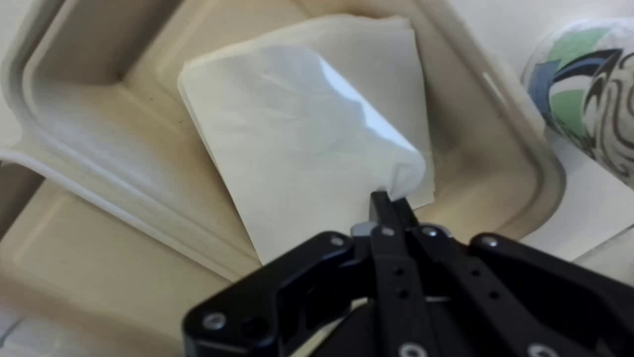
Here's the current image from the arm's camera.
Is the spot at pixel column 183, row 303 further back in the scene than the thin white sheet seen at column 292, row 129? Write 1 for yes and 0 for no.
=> 1
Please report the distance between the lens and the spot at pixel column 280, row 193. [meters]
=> 0.198 meters
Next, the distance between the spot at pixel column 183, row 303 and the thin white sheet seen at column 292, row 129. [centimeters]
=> 16.0 centimeters
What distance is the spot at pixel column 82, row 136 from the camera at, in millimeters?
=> 167 millimeters
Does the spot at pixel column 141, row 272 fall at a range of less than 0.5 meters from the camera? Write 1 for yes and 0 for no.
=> 1
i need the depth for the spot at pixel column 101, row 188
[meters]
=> 0.163 meters
